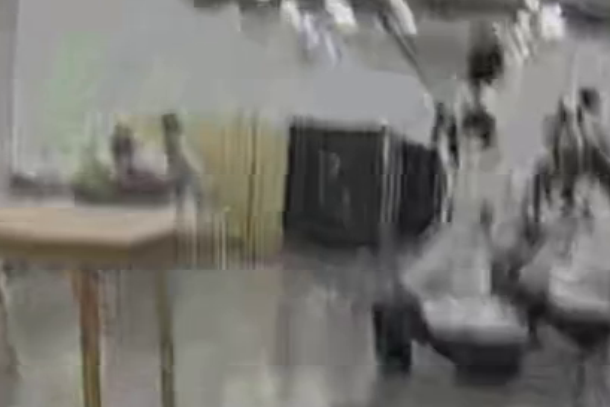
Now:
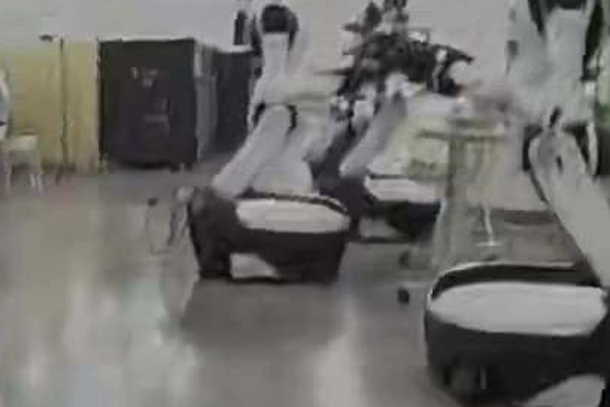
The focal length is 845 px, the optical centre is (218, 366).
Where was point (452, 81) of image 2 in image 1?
out of view
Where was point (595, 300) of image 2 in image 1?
out of view
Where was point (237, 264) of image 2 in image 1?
[416, 360]
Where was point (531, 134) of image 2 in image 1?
out of view
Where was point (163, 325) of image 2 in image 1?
out of view
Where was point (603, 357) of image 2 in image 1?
out of view
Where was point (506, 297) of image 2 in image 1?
out of view
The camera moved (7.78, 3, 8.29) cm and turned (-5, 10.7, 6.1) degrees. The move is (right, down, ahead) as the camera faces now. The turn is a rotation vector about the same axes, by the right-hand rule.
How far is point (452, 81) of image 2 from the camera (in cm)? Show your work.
In image 1: out of view, so can't triangulate
Depth by eye: about 198.8 cm
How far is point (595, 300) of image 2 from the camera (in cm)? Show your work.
In image 1: out of view, so can't triangulate
Depth by eye: about 213.8 cm
